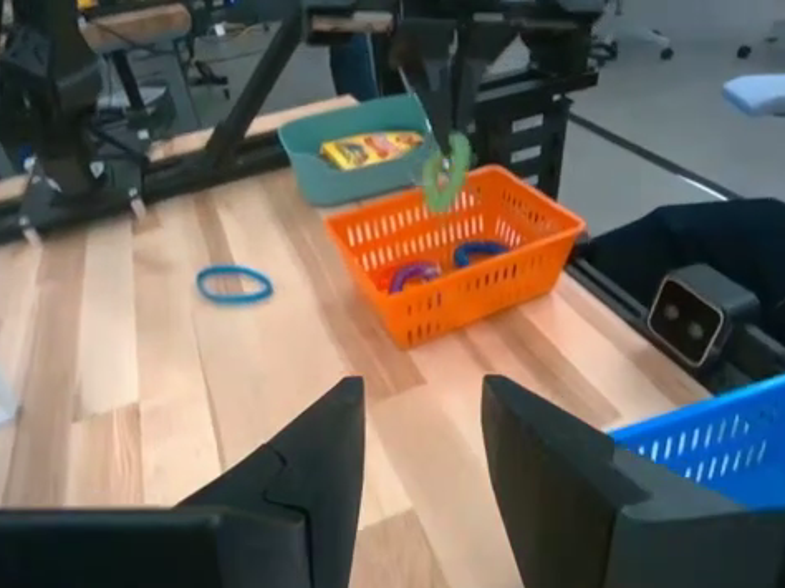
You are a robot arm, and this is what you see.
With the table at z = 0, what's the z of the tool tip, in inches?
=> 6.8 in
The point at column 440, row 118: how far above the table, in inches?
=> 5.2 in
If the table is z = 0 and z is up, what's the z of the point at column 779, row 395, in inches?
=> 2.1 in
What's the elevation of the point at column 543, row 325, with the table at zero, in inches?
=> 0.0 in
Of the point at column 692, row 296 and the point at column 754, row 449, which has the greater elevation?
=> The point at column 692, row 296
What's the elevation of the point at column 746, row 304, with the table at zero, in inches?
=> 2.1 in
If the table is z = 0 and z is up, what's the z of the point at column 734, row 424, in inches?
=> 1.7 in
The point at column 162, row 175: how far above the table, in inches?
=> 0.8 in
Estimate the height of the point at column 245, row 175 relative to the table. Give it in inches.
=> 0.0 in
